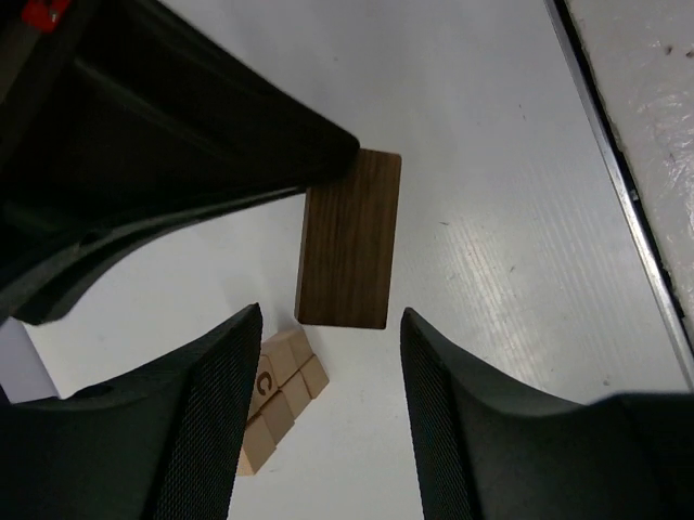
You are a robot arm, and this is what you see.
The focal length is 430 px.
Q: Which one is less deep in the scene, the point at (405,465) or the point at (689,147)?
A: the point at (689,147)
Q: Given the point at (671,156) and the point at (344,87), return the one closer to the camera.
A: the point at (671,156)
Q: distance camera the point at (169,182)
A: 12.1 centimetres
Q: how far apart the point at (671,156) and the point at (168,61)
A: 27.4 centimetres
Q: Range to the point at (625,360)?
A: 29.2 centimetres
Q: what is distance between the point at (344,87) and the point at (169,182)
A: 23.0 centimetres
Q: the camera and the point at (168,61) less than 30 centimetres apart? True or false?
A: true
